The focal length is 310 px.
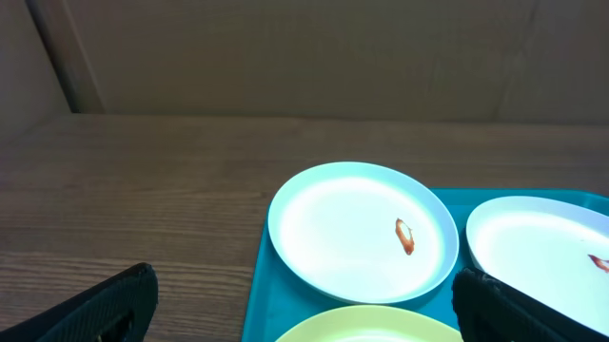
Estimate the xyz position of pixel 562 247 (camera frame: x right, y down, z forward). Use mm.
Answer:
(260, 77, 310)

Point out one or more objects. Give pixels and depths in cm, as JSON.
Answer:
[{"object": "white plate", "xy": [362, 231], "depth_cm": 32.5}, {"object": "yellow-green plate", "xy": [371, 326], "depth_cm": 23.2}]

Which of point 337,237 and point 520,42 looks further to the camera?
point 520,42

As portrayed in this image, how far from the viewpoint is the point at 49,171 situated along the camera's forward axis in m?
0.445

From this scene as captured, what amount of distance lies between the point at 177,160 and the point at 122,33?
0.283 metres

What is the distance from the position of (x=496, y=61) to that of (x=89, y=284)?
2.163ft

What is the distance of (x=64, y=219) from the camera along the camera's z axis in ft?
1.160

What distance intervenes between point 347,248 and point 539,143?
421 mm

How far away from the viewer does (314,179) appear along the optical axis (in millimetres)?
372

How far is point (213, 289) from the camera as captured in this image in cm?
27.7

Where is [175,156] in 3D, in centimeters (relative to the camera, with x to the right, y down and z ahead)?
(-20.4, -2.5, 48.1)

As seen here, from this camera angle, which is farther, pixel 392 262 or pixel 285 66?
pixel 285 66

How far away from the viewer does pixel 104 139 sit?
53.5 centimetres

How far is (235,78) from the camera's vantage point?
22.98 inches

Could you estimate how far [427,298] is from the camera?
0.866ft

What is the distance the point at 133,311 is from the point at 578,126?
2.443ft

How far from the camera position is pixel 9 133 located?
0.539m

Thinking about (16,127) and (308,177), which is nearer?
(308,177)
